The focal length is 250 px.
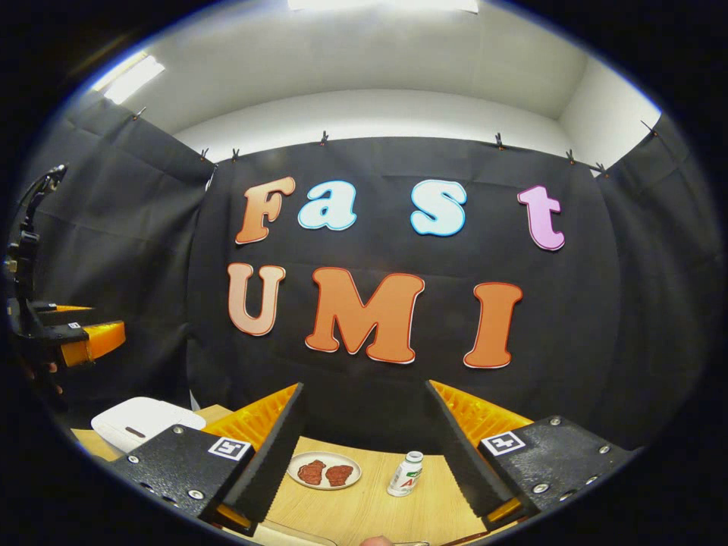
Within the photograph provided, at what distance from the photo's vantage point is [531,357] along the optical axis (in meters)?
0.582

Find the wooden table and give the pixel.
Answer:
[359,507]

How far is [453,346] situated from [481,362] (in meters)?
0.108

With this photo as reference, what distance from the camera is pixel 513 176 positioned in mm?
721

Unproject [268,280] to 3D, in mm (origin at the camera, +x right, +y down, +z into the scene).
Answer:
(-344, 32, 835)

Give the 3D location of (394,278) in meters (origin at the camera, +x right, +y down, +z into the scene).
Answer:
(0.093, 0.020, 0.734)

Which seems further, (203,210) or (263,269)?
(203,210)

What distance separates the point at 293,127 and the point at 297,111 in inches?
6.98

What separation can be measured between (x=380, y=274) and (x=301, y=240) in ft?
1.041

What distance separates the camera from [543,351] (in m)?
0.574

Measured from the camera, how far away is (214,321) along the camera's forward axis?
2.856 feet

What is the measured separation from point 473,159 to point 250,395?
1350mm

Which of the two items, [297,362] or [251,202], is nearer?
[297,362]

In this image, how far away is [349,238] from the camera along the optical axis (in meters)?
0.799

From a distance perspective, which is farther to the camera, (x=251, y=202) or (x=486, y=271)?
(x=251, y=202)

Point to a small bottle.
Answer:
[408,474]

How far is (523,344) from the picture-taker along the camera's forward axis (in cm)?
60.0

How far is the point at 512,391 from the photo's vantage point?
0.570 meters

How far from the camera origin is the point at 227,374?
0.810 metres

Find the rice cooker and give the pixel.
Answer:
[139, 421]
